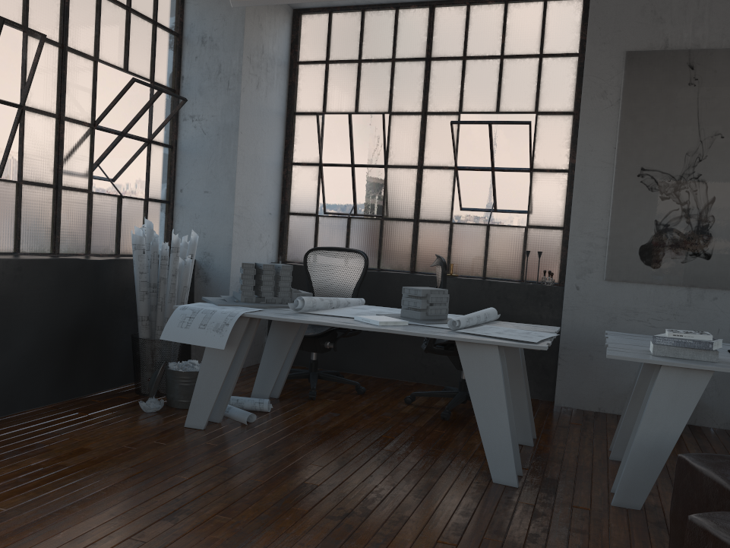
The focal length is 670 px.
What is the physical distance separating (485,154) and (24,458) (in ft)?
12.9

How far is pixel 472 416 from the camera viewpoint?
15.0ft

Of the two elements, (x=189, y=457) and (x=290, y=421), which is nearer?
(x=189, y=457)

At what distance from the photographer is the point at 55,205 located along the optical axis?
4.38 metres

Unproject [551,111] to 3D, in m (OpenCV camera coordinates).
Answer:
(1.48, -1.29, 5.38)

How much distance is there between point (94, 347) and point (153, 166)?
160 cm

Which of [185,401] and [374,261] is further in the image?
[374,261]

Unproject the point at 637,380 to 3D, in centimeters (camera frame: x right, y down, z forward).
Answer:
(152, 59, 376)

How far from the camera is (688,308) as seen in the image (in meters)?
4.78

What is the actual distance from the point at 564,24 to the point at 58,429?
4.60m

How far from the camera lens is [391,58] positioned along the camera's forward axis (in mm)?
5794

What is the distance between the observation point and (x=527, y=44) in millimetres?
5434

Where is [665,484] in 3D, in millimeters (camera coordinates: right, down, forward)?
(1532, 1073, 3427)

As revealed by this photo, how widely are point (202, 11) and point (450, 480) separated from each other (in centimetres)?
417

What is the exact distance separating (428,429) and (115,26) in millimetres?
3542

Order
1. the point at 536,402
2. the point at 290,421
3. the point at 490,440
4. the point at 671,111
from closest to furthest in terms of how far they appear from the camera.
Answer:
the point at 490,440
the point at 290,421
the point at 671,111
the point at 536,402

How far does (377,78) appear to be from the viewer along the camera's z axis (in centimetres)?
585

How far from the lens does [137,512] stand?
2617mm

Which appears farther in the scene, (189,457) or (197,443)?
(197,443)

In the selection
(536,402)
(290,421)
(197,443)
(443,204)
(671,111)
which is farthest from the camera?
(443,204)

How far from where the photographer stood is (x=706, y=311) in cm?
475

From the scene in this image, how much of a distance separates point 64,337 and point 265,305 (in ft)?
4.27

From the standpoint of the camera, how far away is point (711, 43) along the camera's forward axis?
4.71 m
